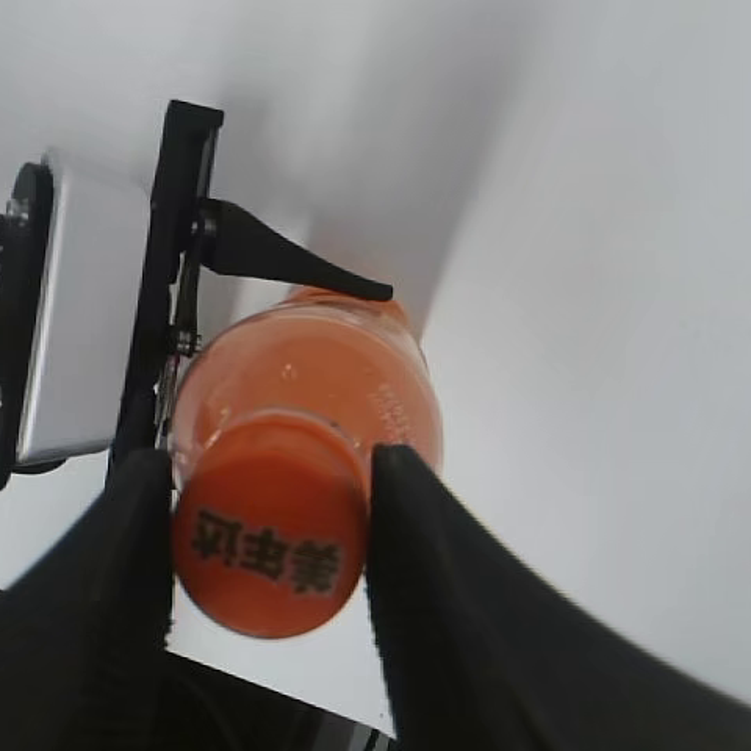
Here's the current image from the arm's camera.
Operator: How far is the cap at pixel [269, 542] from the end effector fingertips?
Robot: 0.011 meters
